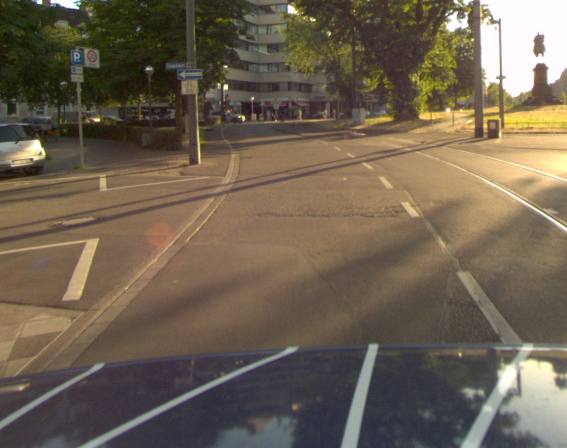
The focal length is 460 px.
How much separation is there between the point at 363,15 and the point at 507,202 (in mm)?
27540

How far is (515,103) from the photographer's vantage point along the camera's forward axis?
54546 mm

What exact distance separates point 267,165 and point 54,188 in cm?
553

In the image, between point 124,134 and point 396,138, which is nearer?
point 396,138

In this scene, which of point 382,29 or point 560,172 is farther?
point 382,29

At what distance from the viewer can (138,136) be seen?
80.9ft

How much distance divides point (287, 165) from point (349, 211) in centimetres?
697

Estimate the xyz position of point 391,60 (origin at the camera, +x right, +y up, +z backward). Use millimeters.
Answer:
(8026, 11943, -31739)

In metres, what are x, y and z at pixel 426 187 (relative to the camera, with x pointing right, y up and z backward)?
(2.90, 0.69, -8.93)

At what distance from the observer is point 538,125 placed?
2450 cm

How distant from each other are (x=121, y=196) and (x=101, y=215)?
2.02m

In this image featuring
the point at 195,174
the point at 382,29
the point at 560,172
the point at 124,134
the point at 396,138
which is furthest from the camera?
the point at 382,29

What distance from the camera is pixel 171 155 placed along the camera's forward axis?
61.6ft

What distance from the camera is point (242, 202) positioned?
30.2 feet

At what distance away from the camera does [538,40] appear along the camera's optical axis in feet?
179

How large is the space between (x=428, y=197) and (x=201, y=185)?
5885 mm

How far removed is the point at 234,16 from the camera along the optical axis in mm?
23852

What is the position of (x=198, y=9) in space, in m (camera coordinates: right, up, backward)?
(-4.07, 10.25, -21.62)

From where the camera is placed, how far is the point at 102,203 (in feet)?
34.8

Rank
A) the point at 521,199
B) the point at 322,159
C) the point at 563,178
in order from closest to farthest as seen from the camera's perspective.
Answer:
the point at 521,199, the point at 563,178, the point at 322,159

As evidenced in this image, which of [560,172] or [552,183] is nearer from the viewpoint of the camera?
[552,183]

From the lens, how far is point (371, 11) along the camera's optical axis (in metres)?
30.4

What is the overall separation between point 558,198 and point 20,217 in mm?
9673
